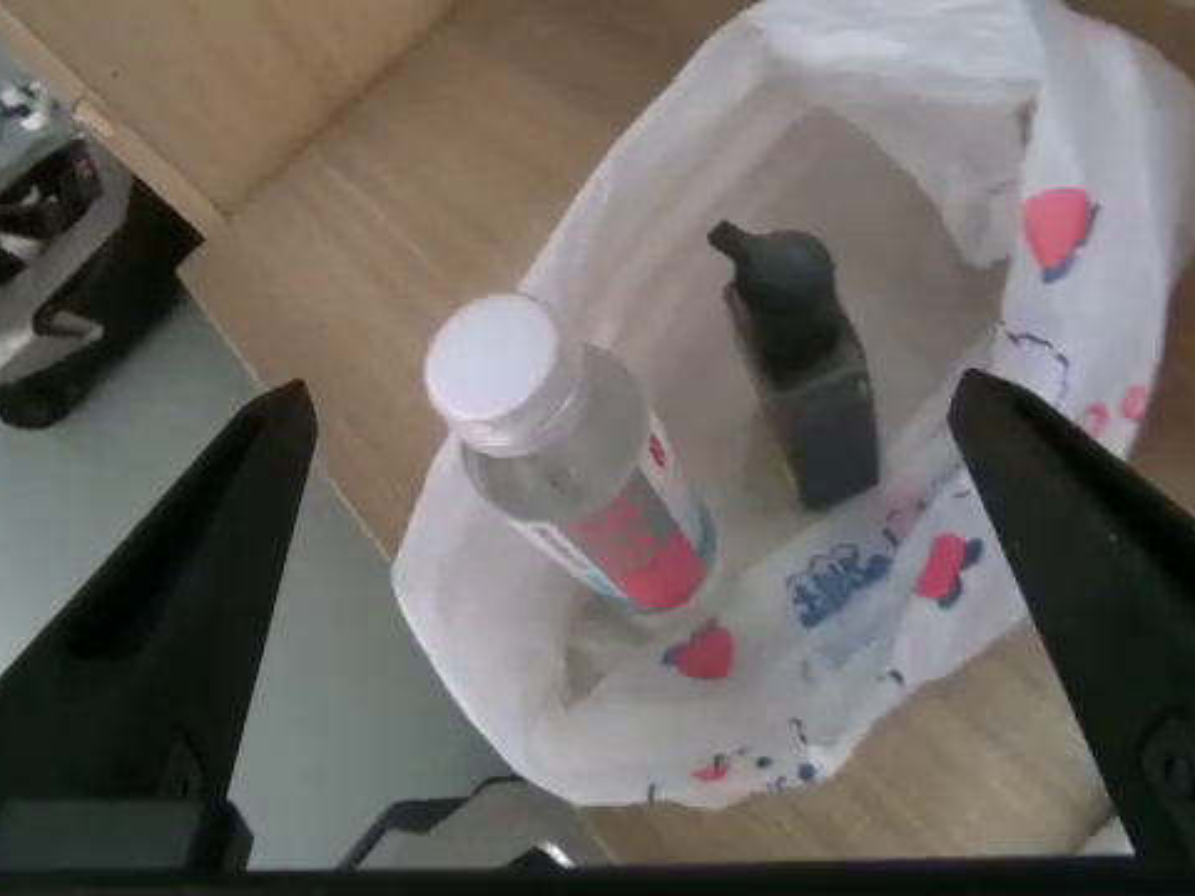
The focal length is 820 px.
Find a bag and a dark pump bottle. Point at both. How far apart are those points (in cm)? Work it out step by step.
Bag: at (969, 135), depth ≈ 32.1 cm
Dark pump bottle: at (792, 324), depth ≈ 26.1 cm
Difference in the image plane ≈ 12.1 cm
Depth difference = 32.1 − 26.1 = 6.0 cm
Distance = √(difference in the image plane² + depth difference²) = √(12.1² + 6.0²) = 13.5 cm
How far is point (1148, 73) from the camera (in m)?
0.25
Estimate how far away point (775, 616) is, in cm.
33.1
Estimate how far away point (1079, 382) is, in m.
0.27
